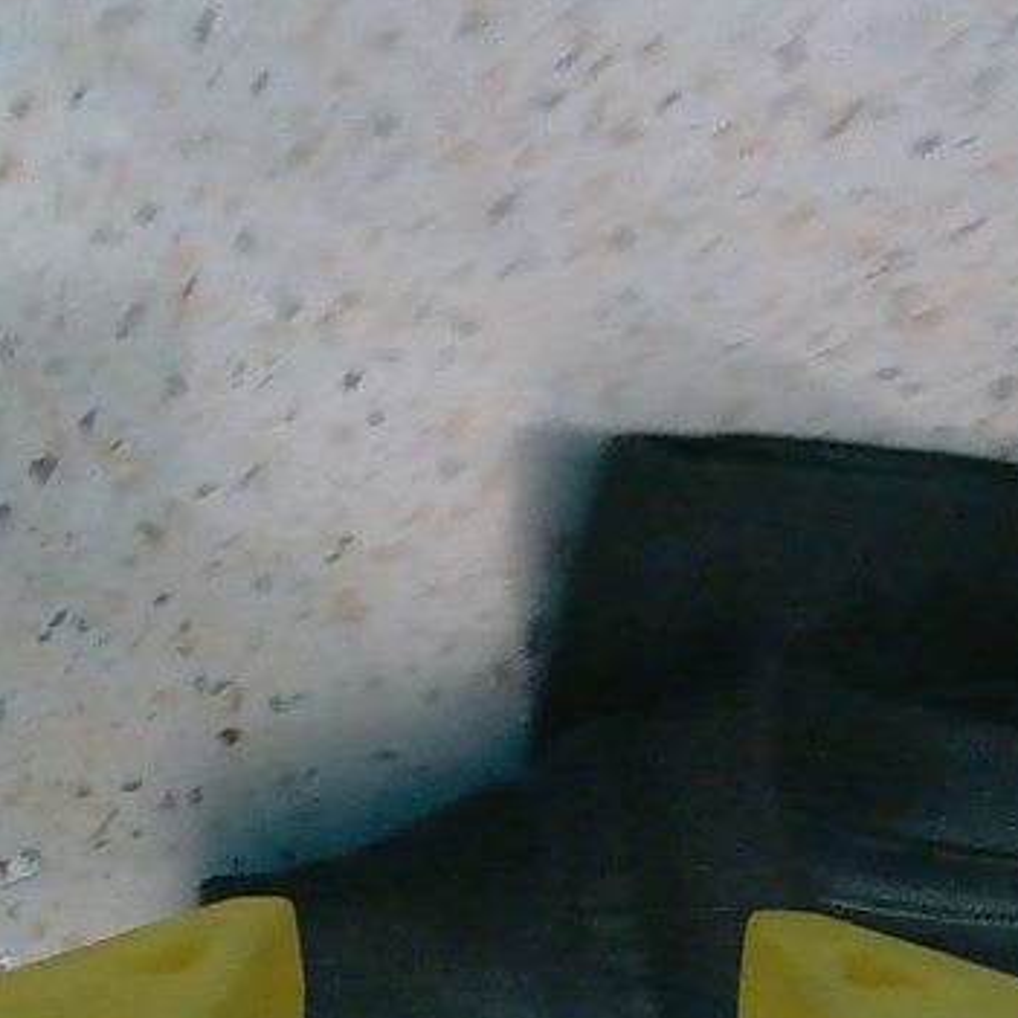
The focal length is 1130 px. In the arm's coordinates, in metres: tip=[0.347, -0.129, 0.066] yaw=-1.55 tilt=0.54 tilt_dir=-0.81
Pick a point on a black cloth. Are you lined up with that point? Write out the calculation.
Black cloth: pixel (984, 787)
Going straight down, the gripper lands at: (349, 777)
Offset right in the image ≈ 0.072 m
Offset up in the image ≈ 0.000 m
Image right, in the arm's axes = (cos(yaw), sin(yaw)) = (cos(-1.55), sin(-1.55)) = (0.021, -1.000)
Image up, in the arm's axes = (-sin(yaw), cos(yaw)) = (1.000, 0.021)
Move = offset right × image right + offset up × image up = 0.072 × (0.021, -1.000) + 0.000 × (1.000, 0.021) = (0.002, -0.072) m
New position = tip + move = (0.347, -0.129) + (0.002, -0.072) = (0.349, -0.201) m
Length of the move = √(0.002² + (-0.072)²) = 0.072 m
Lined up (within 0.02 m)? 0.072 ≥ 0.02, so no
